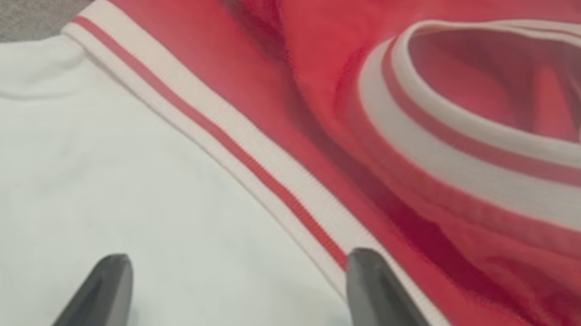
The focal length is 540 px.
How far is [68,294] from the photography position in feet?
0.352

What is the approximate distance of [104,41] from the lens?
15.0cm

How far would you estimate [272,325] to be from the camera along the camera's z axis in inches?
4.44

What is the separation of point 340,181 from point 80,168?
65 millimetres

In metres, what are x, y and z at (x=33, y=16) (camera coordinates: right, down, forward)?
(-0.083, -0.047, 0.169)

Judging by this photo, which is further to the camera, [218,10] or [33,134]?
[218,10]

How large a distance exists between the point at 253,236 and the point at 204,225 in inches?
0.47

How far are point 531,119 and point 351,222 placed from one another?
0.075 metres

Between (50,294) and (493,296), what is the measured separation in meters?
0.096

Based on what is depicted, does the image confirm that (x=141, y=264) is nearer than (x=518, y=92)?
Yes

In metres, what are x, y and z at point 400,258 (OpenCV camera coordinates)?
(0.025, 0.022, 0.125)

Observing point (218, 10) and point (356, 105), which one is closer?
point (356, 105)

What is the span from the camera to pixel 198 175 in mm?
133

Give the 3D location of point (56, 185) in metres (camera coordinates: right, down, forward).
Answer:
(-0.056, 0.005, 0.123)

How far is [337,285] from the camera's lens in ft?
0.394

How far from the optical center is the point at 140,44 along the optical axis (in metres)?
0.152

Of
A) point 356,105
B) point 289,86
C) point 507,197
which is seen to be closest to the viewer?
point 507,197

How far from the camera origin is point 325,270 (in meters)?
0.122

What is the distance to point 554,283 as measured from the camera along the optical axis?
0.362 ft

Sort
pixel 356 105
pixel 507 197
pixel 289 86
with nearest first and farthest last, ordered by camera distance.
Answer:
1. pixel 507 197
2. pixel 356 105
3. pixel 289 86

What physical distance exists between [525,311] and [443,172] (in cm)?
3.5

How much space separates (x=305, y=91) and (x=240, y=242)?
4.3 cm

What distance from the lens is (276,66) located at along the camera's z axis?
0.531 feet
